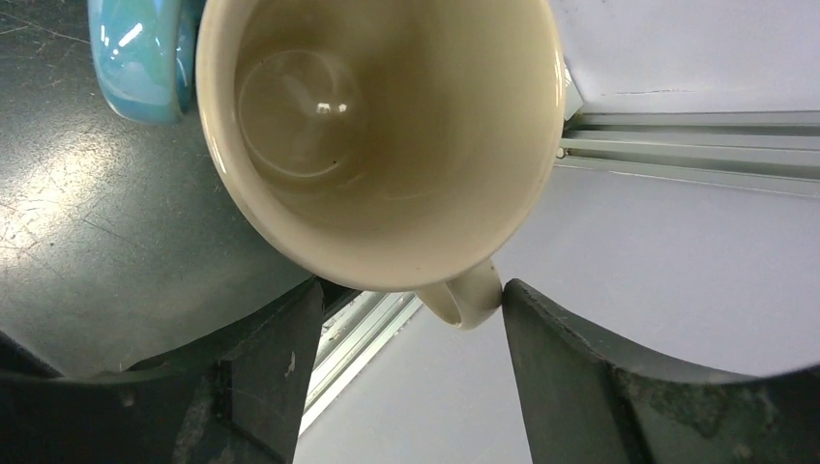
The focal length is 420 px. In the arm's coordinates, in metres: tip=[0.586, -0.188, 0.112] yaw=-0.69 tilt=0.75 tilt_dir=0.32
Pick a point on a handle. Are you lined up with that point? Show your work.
Handle: at (462, 300)
Going straight down, the gripper lands at: (411, 288)
Offset right in the image ≈ 0.008 m
Offset up in the image ≈ 0.001 m
Image right, in the arm's axes = (cos(yaw), sin(yaw)) = (cos(-0.69), sin(-0.69)) = (0.771, -0.637)
Image up, in the arm's axes = (-sin(yaw), cos(yaw)) = (0.637, 0.771)
Move = offset right × image right + offset up × image up = 0.008 × (0.771, -0.637) + 0.001 × (0.637, 0.771) = (0.007, -0.004) m
Target = tip + move = (0.586, -0.188) + (0.007, -0.004) = (0.593, -0.192) m
Distance to move = √(0.007² + (-0.004)²) = 0.008 m
Lined up (within 0.02 m)? 0.008 < 0.02, so yes
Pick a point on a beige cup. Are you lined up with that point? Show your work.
Beige cup: at (383, 101)
Going straight down, the gripper lands at: (411, 288)
Offset right in the image ≈ 0.016 m, after correcting for the viewing angle (in raw pixels, the point is left of the landing spot)
Offset up in the image ≈ 0.067 m
Image right, in the arm's axes = (cos(yaw), sin(yaw)) = (cos(-0.69), sin(-0.69)) = (0.771, -0.637)
Image up, in the arm's axes = (-sin(yaw), cos(yaw)) = (0.637, 0.771)
Move = offset right × image right + offset up × image up = 0.016 × (0.771, -0.637) + 0.067 × (0.637, 0.771) = (0.055, 0.041) m
Target = tip + move = (0.586, -0.188) + (0.055, 0.041) = (0.641, -0.147) m
Distance to move = √(0.055² + 0.041²) = 0.069 m
Lined up (within 0.02 m)? 0.069 ≥ 0.02, so no
